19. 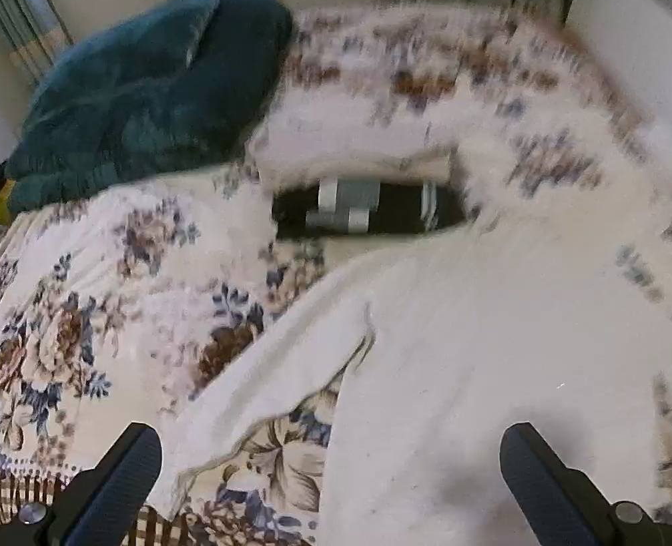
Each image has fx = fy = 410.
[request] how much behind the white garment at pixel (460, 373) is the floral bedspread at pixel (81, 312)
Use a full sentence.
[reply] The depth gap between the white garment at pixel (460, 373) and the farther floral bedspread at pixel (81, 312) is 18.7 centimetres.
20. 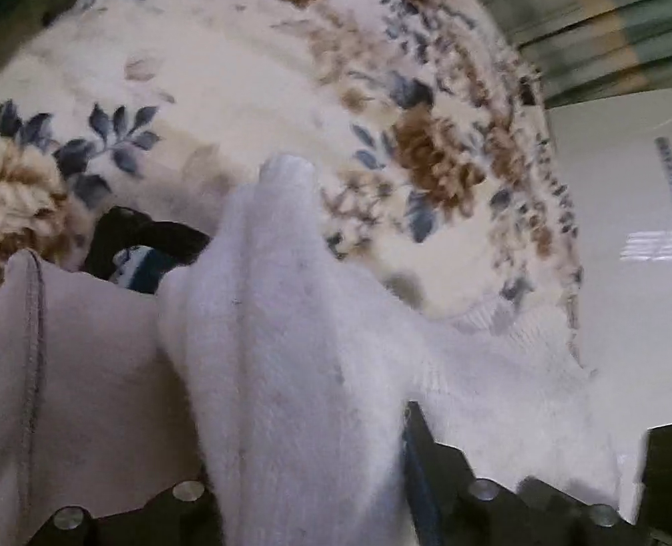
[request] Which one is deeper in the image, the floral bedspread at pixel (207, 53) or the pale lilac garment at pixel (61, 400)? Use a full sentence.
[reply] Depth comparison of the pale lilac garment at pixel (61, 400) and the floral bedspread at pixel (207, 53): the farther is the floral bedspread.
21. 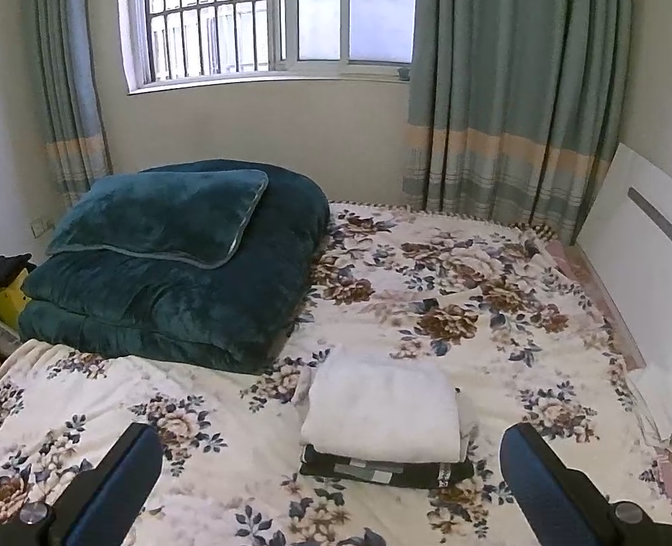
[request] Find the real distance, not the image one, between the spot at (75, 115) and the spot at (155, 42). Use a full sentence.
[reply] The actual distance between the spot at (75, 115) and the spot at (155, 42) is close to 54.0 centimetres.
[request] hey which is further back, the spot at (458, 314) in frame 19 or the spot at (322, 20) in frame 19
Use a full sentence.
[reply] Out of the spot at (458, 314) in frame 19 and the spot at (322, 20) in frame 19, the one further from the camera is the spot at (322, 20) in frame 19.
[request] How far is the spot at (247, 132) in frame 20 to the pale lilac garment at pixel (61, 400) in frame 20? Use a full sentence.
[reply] The actual distance between the spot at (247, 132) in frame 20 and the pale lilac garment at pixel (61, 400) in frame 20 is close to 23.6 centimetres.
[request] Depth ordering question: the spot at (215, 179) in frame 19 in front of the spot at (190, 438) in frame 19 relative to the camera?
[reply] No.
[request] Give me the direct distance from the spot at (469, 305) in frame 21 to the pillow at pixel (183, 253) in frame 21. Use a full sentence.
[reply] The Euclidean distance from the spot at (469, 305) in frame 21 to the pillow at pixel (183, 253) in frame 21 measures 75.7 centimetres.
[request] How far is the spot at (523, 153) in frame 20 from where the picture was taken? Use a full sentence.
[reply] The spot at (523, 153) in frame 20 sits 66.1 centimetres from the camera.
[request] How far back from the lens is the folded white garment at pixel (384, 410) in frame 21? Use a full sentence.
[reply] The distance between the lens and the folded white garment at pixel (384, 410) in frame 21 is 62.0 centimetres.
